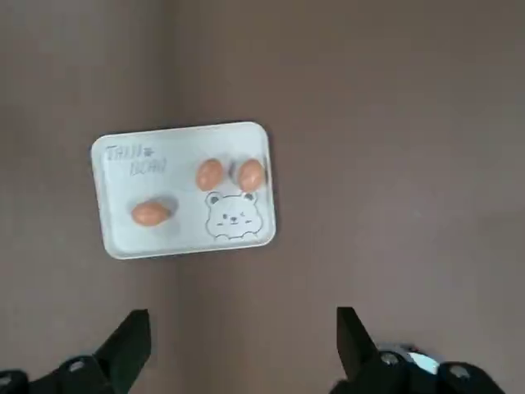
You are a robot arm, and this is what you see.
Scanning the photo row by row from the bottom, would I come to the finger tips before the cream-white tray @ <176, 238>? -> Yes.
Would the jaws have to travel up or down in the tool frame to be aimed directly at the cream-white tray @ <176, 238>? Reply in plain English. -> For pointing at the cream-white tray @ <176, 238>, the required vertical shift in the end effector's frame is down.
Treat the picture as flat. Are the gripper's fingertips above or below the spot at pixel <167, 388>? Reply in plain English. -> The gripper's fingertips appear above the spot at pixel <167, 388> in the picture.
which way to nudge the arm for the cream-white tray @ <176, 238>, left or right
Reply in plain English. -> The cream-white tray @ <176, 238> is positioned to the gripper's left.
